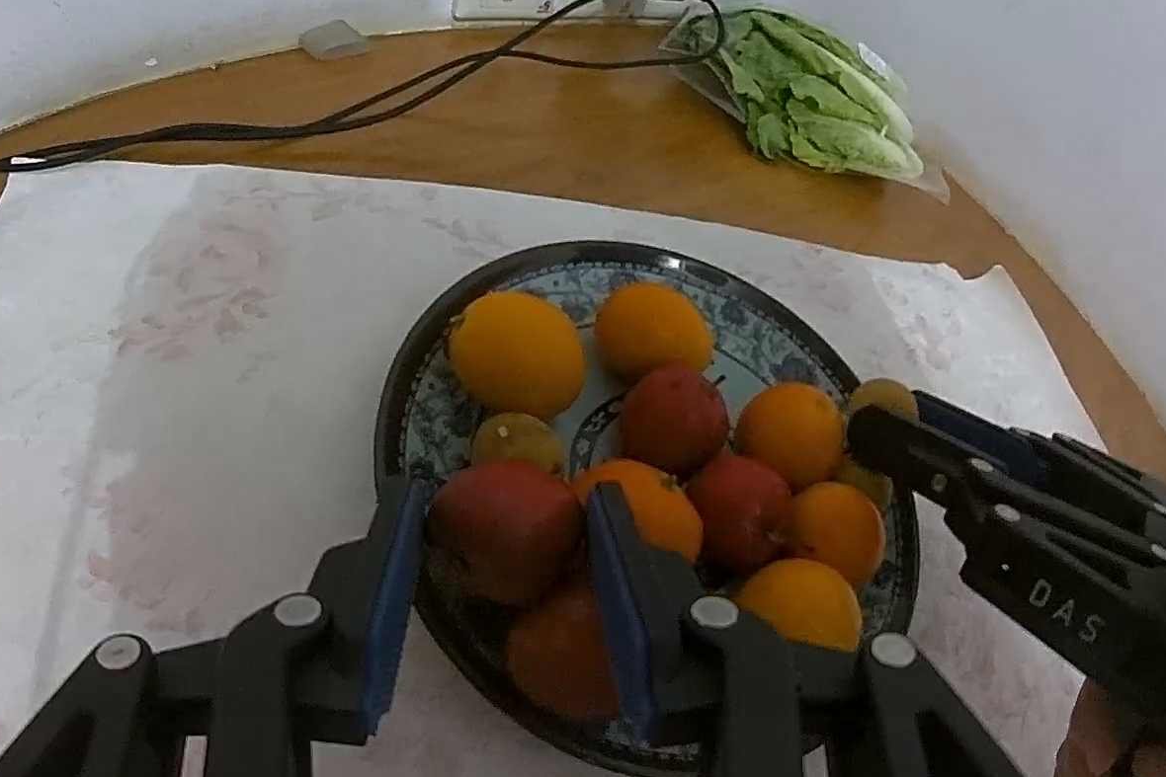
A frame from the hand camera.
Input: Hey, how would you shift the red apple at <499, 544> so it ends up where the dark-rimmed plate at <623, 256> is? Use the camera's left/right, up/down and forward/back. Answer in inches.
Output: Right 1.8 inches, then up 2.7 inches, then forward 4.3 inches.
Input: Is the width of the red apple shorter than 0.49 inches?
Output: No.
